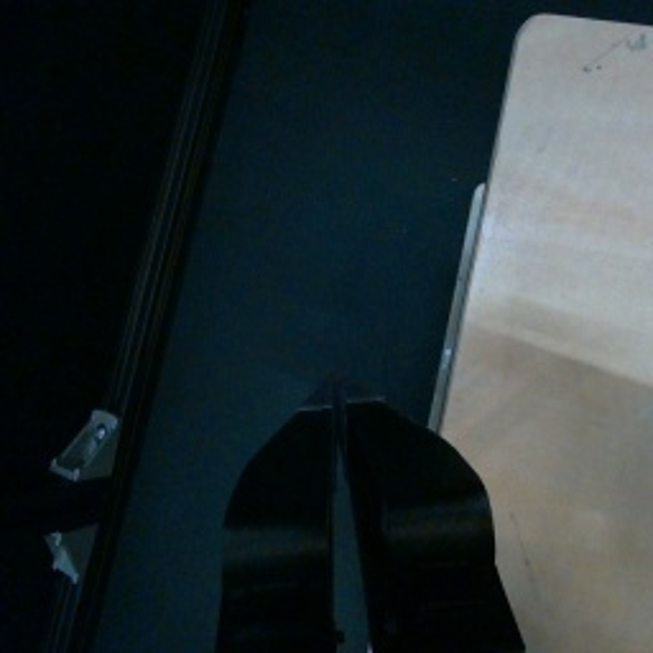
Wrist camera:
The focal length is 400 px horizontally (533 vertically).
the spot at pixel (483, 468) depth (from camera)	0.123 m
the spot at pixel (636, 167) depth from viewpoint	0.122 m
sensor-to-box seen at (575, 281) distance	0.122 m
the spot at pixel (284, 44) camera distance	0.283 m
